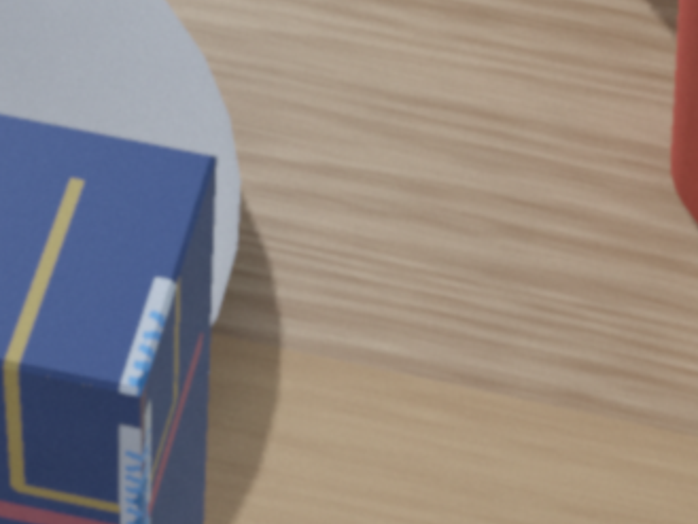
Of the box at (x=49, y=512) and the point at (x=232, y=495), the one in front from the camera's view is the box at (x=49, y=512).
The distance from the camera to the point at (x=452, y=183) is 638 mm.
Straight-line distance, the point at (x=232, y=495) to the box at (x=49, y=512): 206 mm.
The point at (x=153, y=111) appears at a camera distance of 624 mm.
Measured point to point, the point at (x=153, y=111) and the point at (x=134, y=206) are 259 mm apart.
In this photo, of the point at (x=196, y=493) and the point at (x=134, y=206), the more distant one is the point at (x=196, y=493).
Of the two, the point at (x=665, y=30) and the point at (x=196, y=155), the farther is the point at (x=665, y=30).
